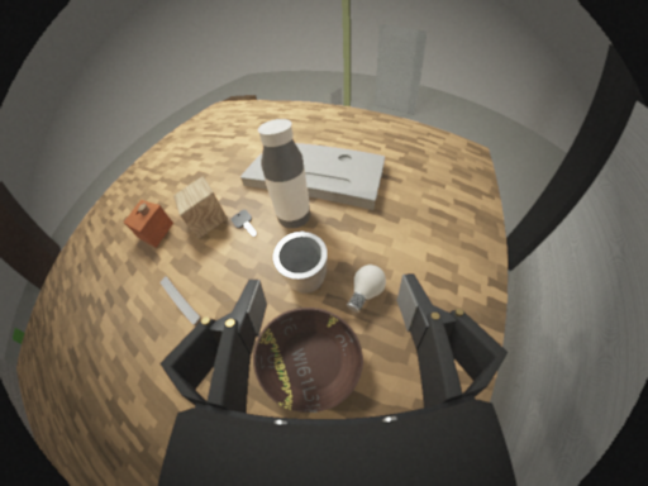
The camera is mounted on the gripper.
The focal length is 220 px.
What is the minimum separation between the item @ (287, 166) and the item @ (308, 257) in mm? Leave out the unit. 43
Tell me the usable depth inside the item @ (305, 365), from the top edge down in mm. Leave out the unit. 26
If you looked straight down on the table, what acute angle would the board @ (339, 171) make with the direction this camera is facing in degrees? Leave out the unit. 68
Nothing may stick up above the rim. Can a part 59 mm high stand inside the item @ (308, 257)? Nope.
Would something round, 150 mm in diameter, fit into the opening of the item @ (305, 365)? Nope.
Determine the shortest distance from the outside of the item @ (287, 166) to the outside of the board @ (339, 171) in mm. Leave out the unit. 15
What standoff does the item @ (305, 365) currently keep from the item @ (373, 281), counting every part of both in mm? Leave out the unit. 16
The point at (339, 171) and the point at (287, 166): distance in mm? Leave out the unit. 119
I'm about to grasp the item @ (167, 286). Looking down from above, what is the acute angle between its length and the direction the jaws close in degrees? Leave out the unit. 34
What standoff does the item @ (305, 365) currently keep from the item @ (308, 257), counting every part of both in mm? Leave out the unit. 19
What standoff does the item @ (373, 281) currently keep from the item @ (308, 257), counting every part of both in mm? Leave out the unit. 27
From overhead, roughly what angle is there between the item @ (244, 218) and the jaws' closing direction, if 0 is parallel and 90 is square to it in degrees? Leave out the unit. 50
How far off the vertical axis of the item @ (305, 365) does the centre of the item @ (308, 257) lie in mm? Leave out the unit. 85
